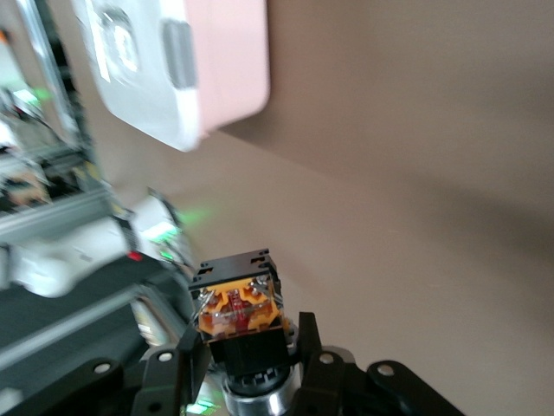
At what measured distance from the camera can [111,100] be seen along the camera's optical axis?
56.1 centimetres

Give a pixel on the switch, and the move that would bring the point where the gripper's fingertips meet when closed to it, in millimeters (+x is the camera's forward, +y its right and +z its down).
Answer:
(241, 311), offset (-36, -4, -21)

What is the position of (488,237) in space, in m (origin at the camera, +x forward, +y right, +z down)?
(0.326, 0.206, 0.028)

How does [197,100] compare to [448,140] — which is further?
[197,100]

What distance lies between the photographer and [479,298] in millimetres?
358

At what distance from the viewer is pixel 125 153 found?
116.7cm

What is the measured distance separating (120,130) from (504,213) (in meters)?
1.115

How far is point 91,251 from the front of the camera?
0.896m

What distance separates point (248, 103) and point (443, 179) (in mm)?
269

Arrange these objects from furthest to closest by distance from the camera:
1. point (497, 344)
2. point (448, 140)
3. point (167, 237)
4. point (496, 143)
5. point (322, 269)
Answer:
point (167, 237) > point (322, 269) > point (497, 344) > point (448, 140) > point (496, 143)

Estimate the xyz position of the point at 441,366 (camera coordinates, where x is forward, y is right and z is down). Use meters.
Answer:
(0.434, 0.212, 0.205)

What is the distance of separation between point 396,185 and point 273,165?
0.732 feet

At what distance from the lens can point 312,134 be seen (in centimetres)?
45.6

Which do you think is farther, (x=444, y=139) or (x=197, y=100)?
(x=197, y=100)

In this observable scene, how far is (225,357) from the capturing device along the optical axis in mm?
132

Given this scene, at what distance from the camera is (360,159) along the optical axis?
41.0 centimetres

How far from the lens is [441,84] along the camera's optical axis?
308 millimetres

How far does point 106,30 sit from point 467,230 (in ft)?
1.748
